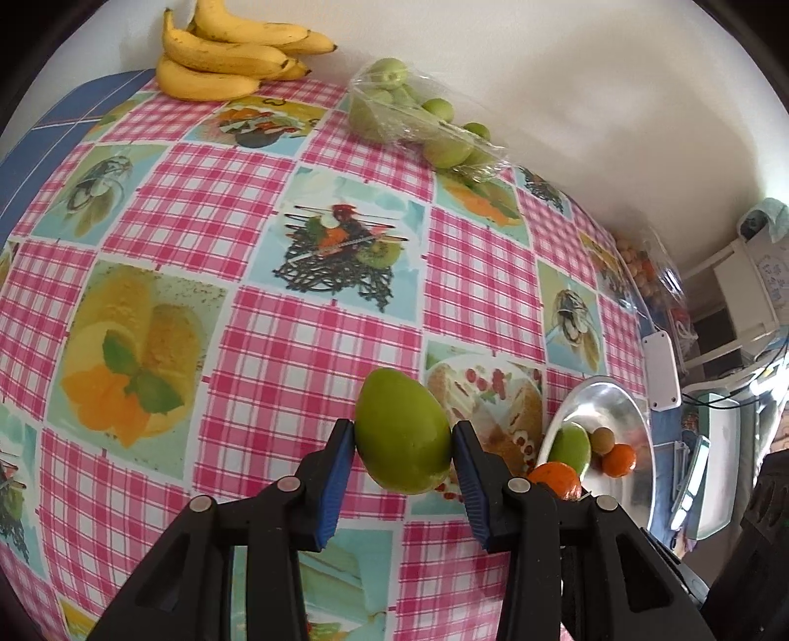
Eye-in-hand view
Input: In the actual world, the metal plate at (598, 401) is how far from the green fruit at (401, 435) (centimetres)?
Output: 23.4 centimetres
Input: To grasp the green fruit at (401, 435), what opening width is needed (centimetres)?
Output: 3.7 centimetres
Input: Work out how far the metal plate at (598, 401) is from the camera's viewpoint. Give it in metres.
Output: 0.242 metres
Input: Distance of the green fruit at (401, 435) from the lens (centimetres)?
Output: 10.7 centimetres
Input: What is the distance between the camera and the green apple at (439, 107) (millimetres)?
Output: 271 millimetres
